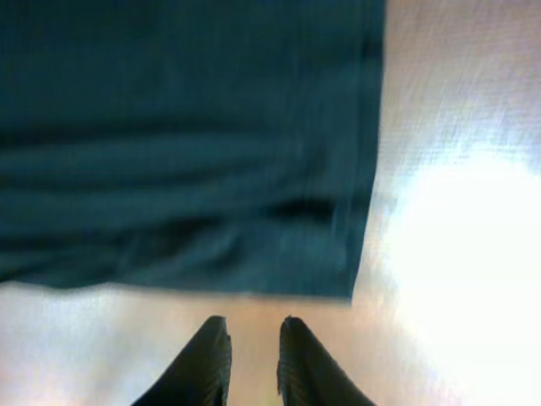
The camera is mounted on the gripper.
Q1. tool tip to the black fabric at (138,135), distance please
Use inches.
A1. 5.2in

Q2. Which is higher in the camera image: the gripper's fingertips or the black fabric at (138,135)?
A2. the black fabric at (138,135)

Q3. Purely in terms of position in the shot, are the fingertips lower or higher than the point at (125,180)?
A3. lower

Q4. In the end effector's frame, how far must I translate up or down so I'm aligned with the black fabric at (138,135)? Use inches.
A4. up: 0.9in

